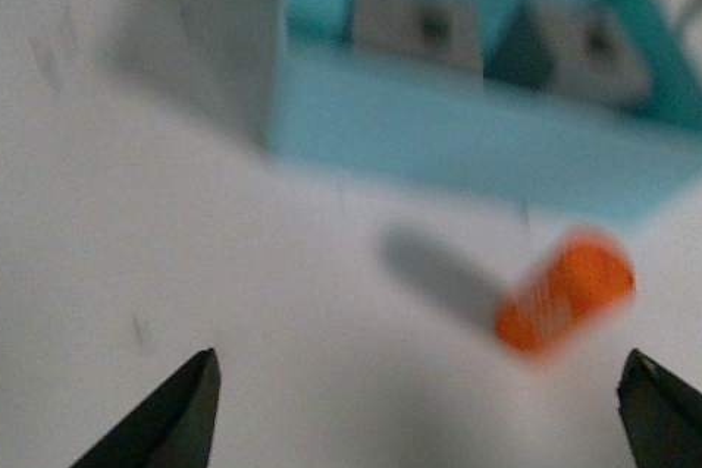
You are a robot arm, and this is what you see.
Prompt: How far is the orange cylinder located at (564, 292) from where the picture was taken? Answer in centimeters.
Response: 32.5 cm

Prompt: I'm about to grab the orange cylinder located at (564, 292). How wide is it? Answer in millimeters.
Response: 41 mm

